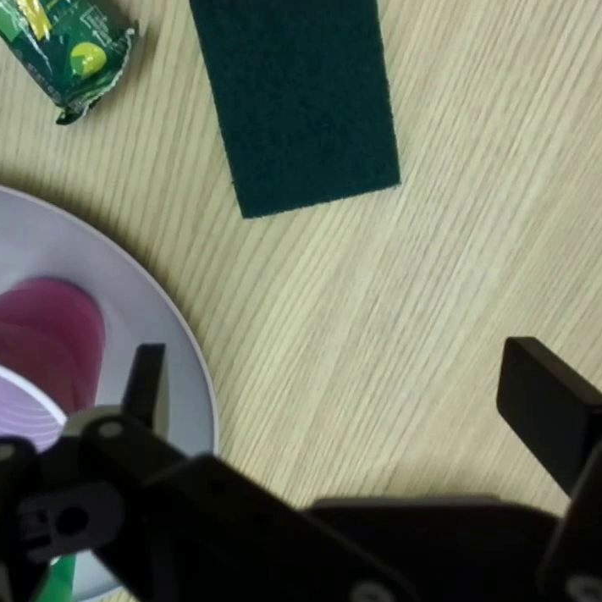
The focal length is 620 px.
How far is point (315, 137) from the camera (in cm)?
25.8
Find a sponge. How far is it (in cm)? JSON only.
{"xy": [289, 49], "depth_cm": 24.5}
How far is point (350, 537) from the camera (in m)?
0.090
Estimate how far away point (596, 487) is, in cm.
9.2
